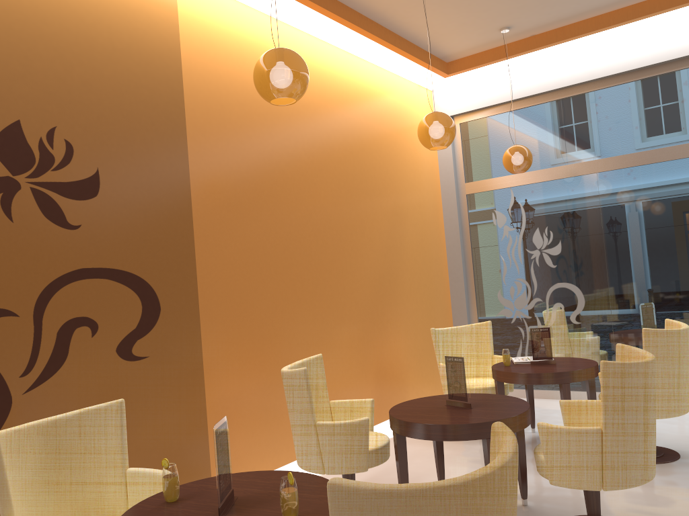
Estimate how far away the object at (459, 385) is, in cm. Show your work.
Endpoints: (457, 356), (458, 406)
Physical size ≈ 31.7 cm
Apparent size = √((458 - 457)² + (406 - 356)²) = 50 px
Focal length ≈ 600 px
Depth = focal length · physical size / apparent size = 600 · 31.7 / 50 = 380.4 cm
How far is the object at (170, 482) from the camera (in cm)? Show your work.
Endpoints: (167, 459), (167, 501)
Physical size ≈ 17.6 cm
Apparent size = 501 - 459 = 42 px
Depth = focal length · physical size / apparent size = 600 · 17.6 / 42 = 251.4 cm
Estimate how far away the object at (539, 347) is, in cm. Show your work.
Endpoints: (539, 325), (543, 362)
Physical size ≈ 31.8 cm
Apparent size = √((543 - 539)² + (362 - 325)²) = 37 px
Depth = focal length · physical size / apparent size = 600 · 31.8 / 37 = 515.7 cm
